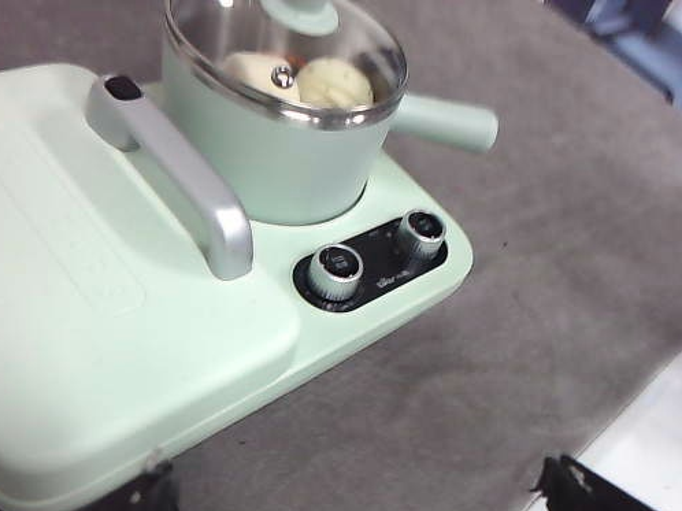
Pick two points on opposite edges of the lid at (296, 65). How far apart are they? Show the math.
Real size ≈ 14.0 cm
Endpoints: (189, 65), (406, 65)
Size in the image = 406 - 189 = 217 px
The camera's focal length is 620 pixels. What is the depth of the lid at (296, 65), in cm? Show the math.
Depth = focal length · real size / size in the image = 620 · 14.0 / 217 = 40.0 cm
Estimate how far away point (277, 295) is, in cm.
34.5
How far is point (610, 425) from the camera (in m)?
0.489
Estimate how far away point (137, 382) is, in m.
0.290
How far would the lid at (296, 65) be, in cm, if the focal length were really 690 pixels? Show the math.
Depth = focal length · real size / size in the image = 690 · 14.0 / 217 = 44.5 cm
